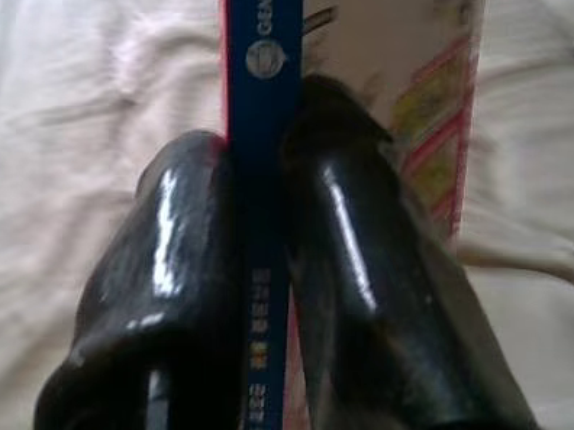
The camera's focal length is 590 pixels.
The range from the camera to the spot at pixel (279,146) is 80 mm.
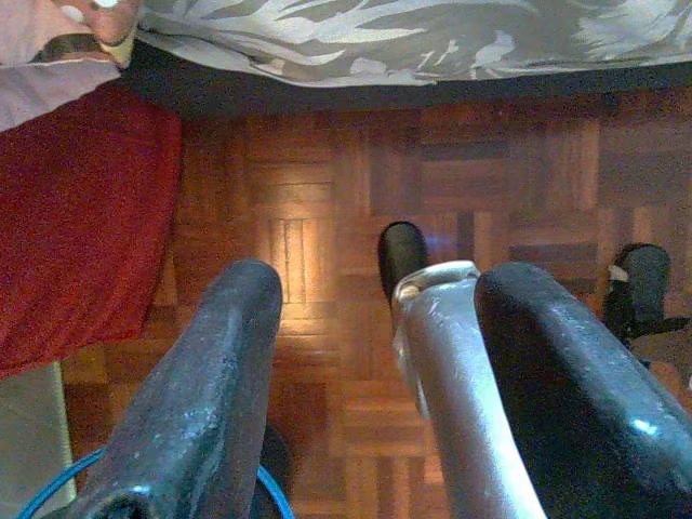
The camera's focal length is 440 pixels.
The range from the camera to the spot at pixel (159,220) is 602 mm.
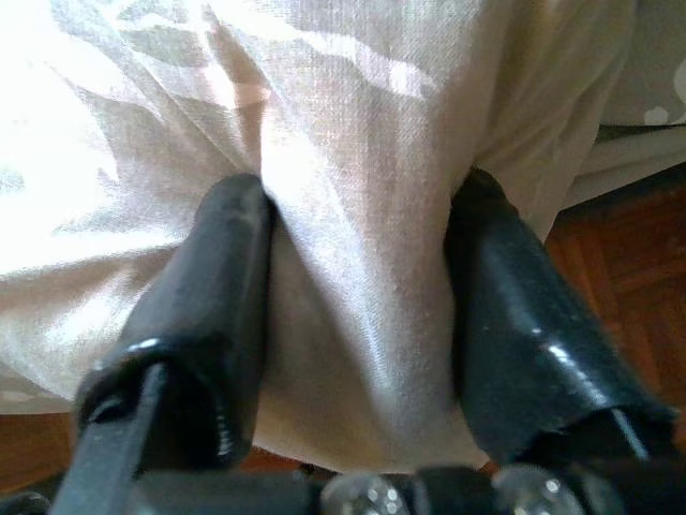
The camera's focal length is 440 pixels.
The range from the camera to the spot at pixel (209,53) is 78 mm.
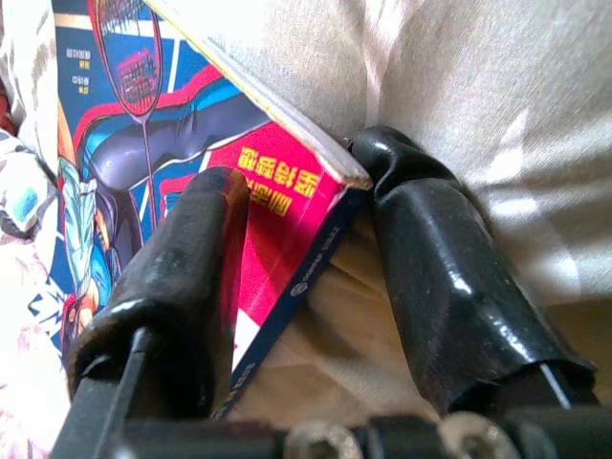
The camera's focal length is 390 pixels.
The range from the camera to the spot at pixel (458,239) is 61 mm.
